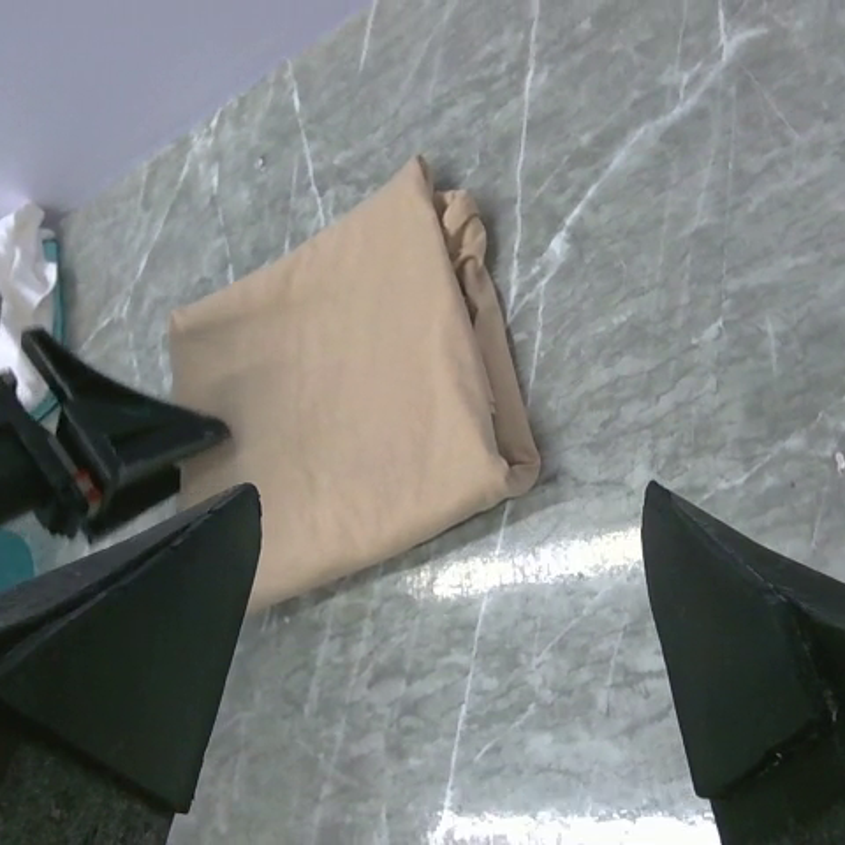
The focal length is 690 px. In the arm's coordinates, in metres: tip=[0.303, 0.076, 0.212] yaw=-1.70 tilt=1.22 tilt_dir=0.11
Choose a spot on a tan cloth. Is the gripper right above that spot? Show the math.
Tan cloth: at (354, 361)
Going straight down, the gripper lands at: (706, 563)
Gap right in the picture ≈ -0.192 m
Gap up in the picture ≈ 0.125 m
Picture right, in the arm's axes = (cos(yaw), sin(yaw)) = (cos(-1.70), sin(-1.70)) = (-0.129, -0.992)
Picture up, in the arm's axes = (-sin(yaw), cos(yaw)) = (0.992, -0.129)
Move = gap right * picture right + gap up * picture up = -0.192 * (-0.129, -0.992) + 0.125 * (0.992, -0.129) = (0.149, 0.174) m
Target = tip + move = (0.303, 0.076) + (0.149, 0.174) = (0.452, 0.250) m
Distance to move = sqrt(0.149^2 + 0.174^2) = 0.229 m
Lined up (within 0.02 m)? 0.229 >= 0.02, so no
